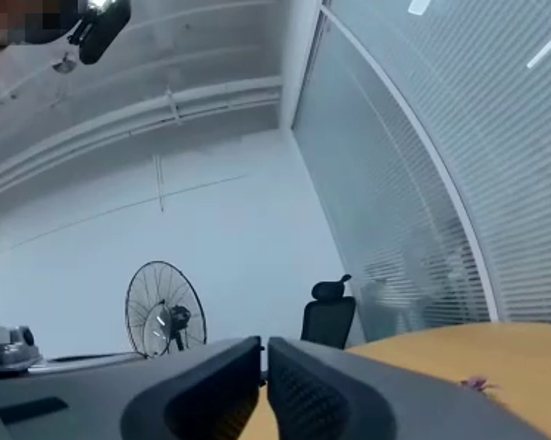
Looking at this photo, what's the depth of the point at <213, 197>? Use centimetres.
201.0cm
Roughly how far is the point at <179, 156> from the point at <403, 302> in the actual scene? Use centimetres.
229.9cm
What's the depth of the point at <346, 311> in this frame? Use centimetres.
117.2cm
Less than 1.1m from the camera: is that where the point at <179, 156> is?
No
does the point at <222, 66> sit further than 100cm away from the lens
Yes
